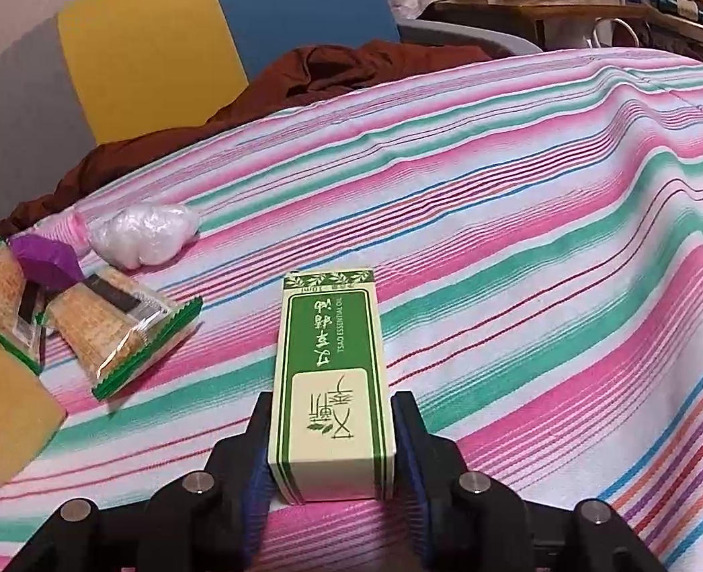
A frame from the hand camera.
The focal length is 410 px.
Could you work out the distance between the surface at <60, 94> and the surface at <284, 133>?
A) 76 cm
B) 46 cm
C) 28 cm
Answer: A)
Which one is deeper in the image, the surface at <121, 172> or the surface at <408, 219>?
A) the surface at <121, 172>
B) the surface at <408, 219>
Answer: A)
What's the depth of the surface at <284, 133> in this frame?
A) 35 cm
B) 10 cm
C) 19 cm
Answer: A)
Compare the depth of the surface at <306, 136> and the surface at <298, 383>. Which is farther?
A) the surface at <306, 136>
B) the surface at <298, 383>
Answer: A)
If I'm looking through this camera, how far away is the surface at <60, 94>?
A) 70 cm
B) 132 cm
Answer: A)
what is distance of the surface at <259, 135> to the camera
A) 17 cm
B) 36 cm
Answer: B)
